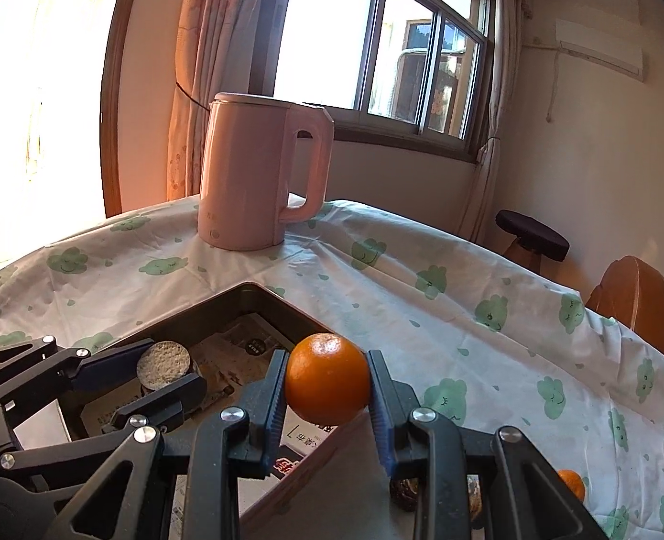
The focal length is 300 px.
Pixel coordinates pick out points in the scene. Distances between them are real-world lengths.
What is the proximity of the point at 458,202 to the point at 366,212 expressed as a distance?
76.02 inches

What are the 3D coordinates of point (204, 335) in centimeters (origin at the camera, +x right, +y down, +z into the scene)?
(-11.4, 5.8, 24.2)

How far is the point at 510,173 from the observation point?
2.004 metres

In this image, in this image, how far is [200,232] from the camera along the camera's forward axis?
412 mm

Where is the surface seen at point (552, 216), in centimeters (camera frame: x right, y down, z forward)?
(175.2, -44.6, 182.6)

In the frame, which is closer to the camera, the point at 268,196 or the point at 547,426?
the point at 547,426

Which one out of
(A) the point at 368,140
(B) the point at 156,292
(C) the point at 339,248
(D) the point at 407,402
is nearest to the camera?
(D) the point at 407,402

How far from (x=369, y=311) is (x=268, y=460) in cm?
26.0

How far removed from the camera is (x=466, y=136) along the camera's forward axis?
6.177ft

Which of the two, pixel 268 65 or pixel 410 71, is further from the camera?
pixel 410 71

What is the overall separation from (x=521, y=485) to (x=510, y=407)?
0.230m

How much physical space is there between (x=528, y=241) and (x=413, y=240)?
5.523ft

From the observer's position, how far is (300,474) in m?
0.128

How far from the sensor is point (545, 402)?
0.731 ft

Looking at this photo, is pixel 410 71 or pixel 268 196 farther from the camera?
pixel 410 71

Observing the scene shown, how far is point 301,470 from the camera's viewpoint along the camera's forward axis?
0.127 m

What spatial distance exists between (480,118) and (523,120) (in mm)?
432

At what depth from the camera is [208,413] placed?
0.594 ft

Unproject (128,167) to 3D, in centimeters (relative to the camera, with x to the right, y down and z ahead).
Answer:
(-69.8, -36.6, 79.3)

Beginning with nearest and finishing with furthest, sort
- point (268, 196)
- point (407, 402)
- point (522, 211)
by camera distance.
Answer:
point (407, 402), point (268, 196), point (522, 211)

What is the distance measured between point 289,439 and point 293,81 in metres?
1.318

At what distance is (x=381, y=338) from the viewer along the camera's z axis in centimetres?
28.6

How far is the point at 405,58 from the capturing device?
1342mm
